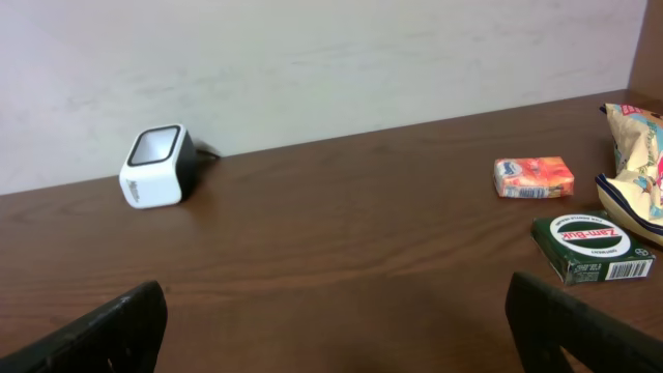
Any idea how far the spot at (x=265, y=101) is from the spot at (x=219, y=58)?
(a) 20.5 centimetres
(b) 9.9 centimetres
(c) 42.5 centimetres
b
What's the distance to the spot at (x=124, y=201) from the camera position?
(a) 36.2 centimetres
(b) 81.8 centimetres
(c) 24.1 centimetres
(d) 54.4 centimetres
d
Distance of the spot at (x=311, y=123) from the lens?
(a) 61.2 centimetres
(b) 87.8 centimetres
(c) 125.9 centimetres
a
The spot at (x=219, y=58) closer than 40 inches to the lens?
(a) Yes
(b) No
a
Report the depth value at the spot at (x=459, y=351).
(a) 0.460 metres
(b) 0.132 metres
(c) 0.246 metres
c
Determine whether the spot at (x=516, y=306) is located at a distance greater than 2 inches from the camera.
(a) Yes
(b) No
a
